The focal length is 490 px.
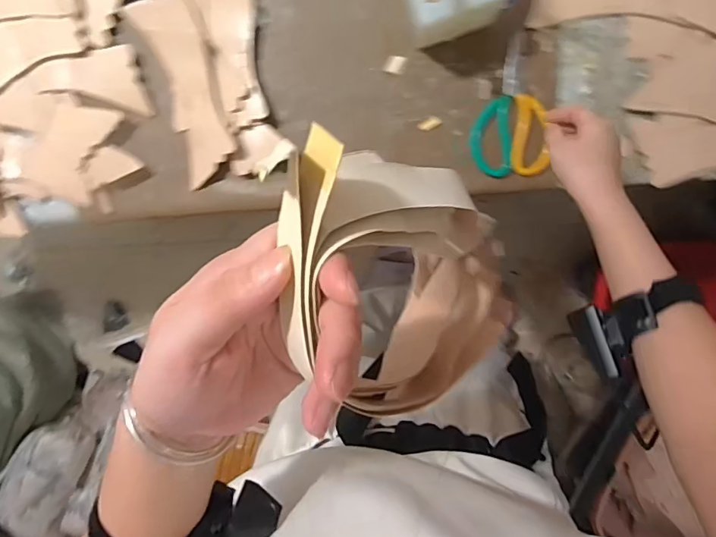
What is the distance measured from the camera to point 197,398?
204 mm

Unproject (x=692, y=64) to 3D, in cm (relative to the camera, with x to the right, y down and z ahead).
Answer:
(41.8, -25.4, 61.6)

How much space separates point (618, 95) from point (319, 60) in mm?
399

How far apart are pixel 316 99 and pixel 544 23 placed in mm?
309

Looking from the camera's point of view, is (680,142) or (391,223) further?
(680,142)

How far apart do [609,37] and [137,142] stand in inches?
25.61

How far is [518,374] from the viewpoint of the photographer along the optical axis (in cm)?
66.3

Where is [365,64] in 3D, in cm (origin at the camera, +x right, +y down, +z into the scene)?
(1.0, -27.3, 66.1)

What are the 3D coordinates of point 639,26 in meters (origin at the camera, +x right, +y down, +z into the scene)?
(0.357, -0.308, 0.626)

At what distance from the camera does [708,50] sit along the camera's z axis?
0.613 meters

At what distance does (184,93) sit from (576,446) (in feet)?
3.626

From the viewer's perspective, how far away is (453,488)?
345 mm

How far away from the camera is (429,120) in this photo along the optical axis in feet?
2.190

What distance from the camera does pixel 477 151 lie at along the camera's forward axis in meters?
0.667

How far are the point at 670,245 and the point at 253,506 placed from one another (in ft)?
4.415

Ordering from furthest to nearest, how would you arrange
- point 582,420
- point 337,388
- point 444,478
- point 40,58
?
point 582,420 > point 40,58 > point 444,478 > point 337,388

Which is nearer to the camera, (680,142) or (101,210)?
(680,142)

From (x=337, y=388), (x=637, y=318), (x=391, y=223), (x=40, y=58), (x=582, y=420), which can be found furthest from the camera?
(x=582, y=420)

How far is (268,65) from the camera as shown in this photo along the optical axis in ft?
2.184

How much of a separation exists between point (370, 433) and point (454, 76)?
1.538 feet

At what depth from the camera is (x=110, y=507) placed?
0.268 meters

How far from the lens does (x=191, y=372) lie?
195mm

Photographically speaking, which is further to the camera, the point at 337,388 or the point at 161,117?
the point at 161,117
